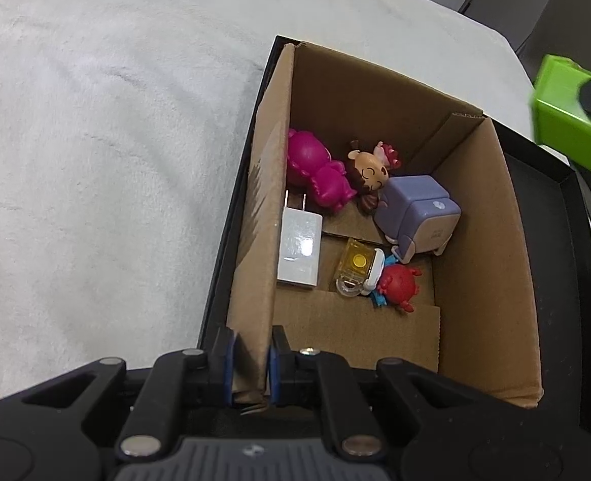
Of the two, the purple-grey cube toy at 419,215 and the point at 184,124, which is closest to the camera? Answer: The purple-grey cube toy at 419,215 is nearer the lens.
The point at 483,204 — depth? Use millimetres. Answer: Roughly 217 mm from the viewpoint.
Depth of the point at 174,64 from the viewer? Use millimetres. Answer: 283 mm from the camera.
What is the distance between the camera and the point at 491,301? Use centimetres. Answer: It's about 19.5 cm away.
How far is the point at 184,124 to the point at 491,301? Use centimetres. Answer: It's about 23.4 cm.
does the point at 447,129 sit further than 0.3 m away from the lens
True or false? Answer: False.
